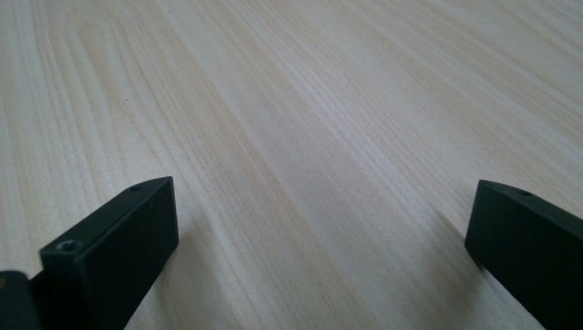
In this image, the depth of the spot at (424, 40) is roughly 144 mm.
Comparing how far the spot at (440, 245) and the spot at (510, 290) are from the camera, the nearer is the spot at (510, 290).
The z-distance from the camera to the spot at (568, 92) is 130 mm.
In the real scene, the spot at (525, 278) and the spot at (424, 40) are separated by 116 mm, point to point.
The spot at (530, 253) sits 66 mm from the camera.
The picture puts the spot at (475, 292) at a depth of 94 mm.
